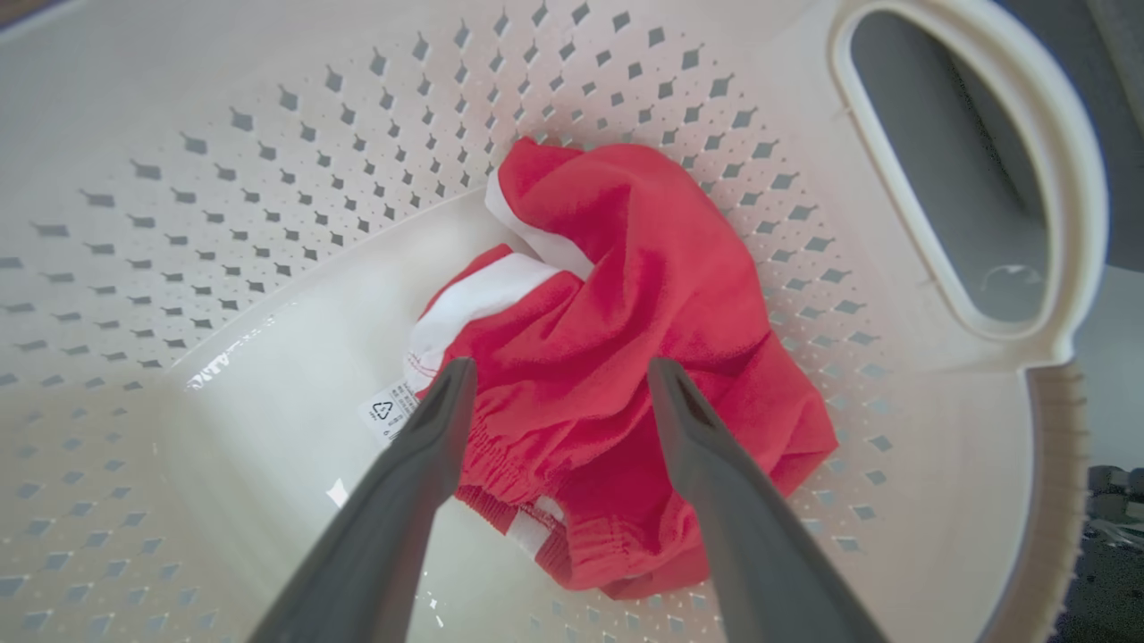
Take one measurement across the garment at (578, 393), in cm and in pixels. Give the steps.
True size: about 13.9 cm
Edge pixels: (469, 504), (735, 235)
Size in pixels = sqrt((735 - 469)^2 + (504 - 235)^2) = 378 px
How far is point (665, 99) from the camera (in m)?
0.15
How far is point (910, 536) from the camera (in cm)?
13.4
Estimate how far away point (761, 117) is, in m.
0.14
